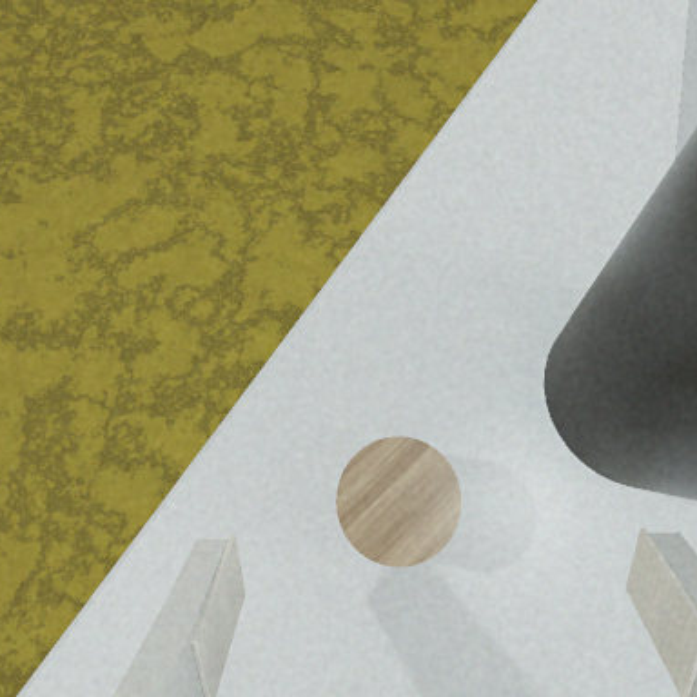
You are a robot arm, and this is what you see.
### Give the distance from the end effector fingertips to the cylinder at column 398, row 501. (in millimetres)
21 millimetres

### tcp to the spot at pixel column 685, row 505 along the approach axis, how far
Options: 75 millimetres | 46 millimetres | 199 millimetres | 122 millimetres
46 millimetres

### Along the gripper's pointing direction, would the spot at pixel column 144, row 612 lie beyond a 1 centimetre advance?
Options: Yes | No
Yes

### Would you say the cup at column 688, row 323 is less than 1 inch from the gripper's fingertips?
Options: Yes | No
No

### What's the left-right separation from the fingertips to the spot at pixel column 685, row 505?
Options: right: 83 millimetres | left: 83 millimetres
right: 83 millimetres

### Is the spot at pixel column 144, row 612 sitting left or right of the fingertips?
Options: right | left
left

